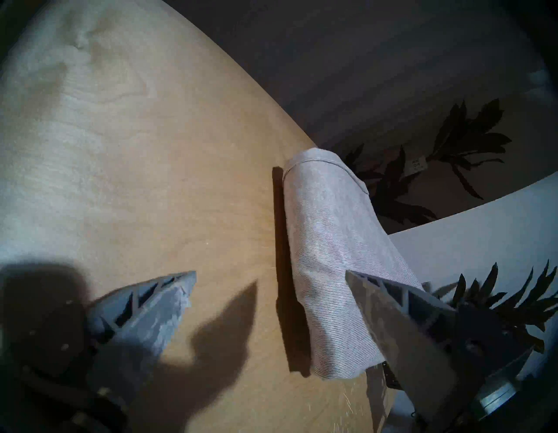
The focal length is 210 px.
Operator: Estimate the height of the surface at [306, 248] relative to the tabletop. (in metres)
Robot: Its height is 0.039 m.
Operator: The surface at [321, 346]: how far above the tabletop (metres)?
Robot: Its height is 0.038 m.
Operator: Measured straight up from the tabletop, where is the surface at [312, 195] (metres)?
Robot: Its height is 0.049 m.
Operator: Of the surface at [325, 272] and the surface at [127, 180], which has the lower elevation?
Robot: It's the surface at [127, 180].
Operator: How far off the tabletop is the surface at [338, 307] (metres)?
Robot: It's 0.054 m up.
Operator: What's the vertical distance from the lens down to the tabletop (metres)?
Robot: The camera is at 0.120 m.
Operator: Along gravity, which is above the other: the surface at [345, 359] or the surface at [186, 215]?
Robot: The surface at [345, 359] is higher.
